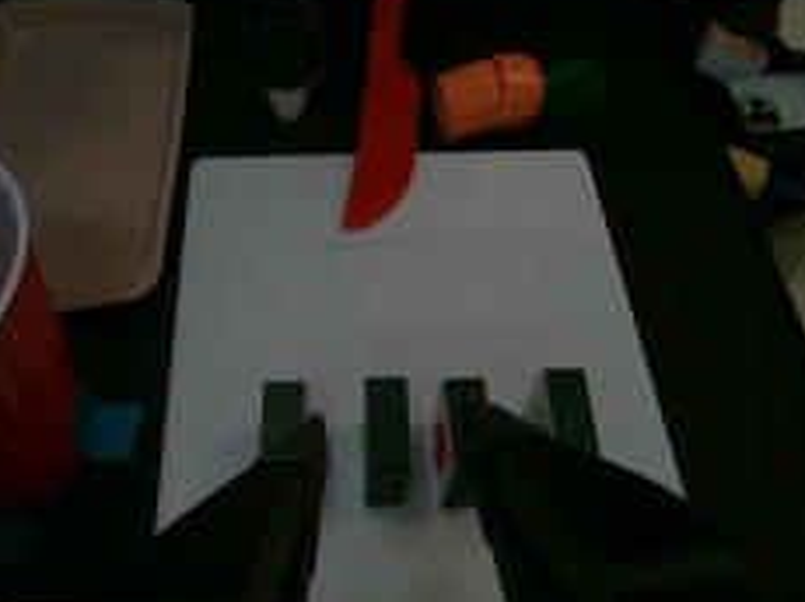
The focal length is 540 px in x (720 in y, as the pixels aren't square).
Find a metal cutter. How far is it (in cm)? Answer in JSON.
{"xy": [278, 40], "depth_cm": 37.6}
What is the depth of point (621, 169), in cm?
34.7
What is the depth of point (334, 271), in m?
0.304
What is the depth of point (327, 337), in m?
0.287
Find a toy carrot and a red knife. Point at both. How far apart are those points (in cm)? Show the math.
Toy carrot: pixel (495, 92), depth: about 33.6 cm
Red knife: pixel (383, 103), depth: about 35.2 cm
Gap in the image plane: about 7.0 cm
Depth gap = 35.2 - 33.6 = 1.6 cm
Straight-line distance = sqrt(gap in the image plane^2 + depth gap^2) = sqrt(7.0^2 + 1.6^2) = 7.2 cm
